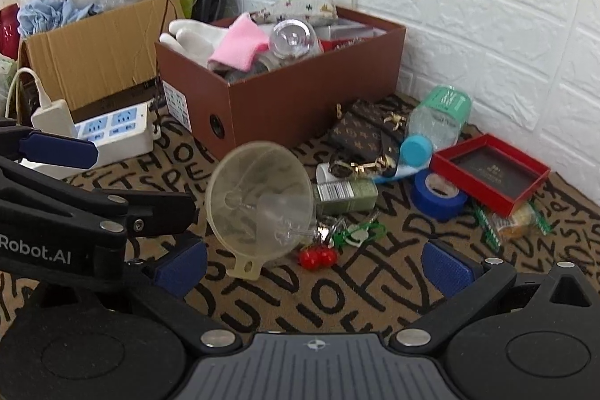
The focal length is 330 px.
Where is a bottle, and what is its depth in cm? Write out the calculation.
Position in the image: (438, 122)
Edge pixels: (409, 115), (458, 139)
Span in pixels = sqrt((458 - 409)^2 + (139 - 115)^2) = 55 px
True span: about 6.0 cm
Distance from the camera = focal length * true span / span in pixels = 330 * 6.0 / 55 = 36.0 cm
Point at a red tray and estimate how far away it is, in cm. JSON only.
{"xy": [492, 171], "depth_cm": 34.0}
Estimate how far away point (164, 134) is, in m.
0.394
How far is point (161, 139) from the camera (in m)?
0.389
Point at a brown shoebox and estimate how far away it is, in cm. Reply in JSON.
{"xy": [307, 95], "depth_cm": 34.6}
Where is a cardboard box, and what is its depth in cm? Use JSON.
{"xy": [94, 64], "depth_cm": 48.3}
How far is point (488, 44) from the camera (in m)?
0.376
